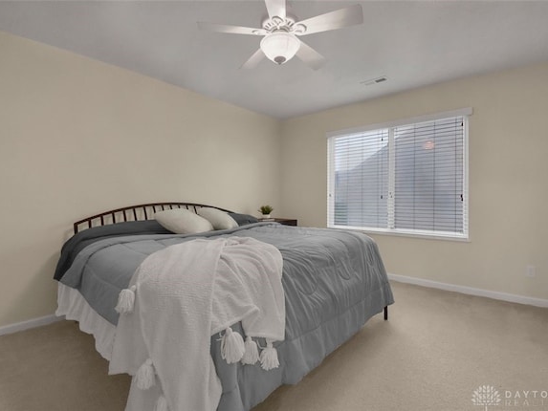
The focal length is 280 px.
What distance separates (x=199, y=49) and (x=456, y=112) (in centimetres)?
303

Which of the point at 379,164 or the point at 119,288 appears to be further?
the point at 379,164

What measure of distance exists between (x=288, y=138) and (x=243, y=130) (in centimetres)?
94

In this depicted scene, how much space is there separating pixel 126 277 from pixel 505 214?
379 centimetres

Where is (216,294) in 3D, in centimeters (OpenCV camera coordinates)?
(-25, 39, 123)

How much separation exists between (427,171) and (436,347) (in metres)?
2.33

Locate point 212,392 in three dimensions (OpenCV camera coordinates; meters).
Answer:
(-0.24, 0.73, 1.11)

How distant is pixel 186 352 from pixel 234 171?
11.4ft

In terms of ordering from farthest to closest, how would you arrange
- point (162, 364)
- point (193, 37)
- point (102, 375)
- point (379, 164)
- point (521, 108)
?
1. point (379, 164)
2. point (521, 108)
3. point (193, 37)
4. point (102, 375)
5. point (162, 364)

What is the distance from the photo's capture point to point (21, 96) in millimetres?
2497

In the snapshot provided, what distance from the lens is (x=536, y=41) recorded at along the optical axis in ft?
8.47

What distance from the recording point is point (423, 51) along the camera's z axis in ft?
8.95

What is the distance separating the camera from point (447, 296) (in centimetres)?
329

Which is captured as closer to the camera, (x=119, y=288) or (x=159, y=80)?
(x=119, y=288)

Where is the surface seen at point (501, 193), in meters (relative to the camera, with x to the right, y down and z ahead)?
(2.56, -0.14, 3.20)

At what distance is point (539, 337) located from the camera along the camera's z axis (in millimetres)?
2303

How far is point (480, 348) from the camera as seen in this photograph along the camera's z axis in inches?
84.7

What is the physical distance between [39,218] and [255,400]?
2.55m

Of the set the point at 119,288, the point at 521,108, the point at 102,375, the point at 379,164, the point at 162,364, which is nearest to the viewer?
the point at 162,364

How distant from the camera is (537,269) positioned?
302 cm

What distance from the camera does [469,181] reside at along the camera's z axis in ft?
11.2

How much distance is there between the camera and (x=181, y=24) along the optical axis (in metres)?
2.31

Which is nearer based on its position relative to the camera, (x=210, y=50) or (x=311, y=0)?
(x=311, y=0)
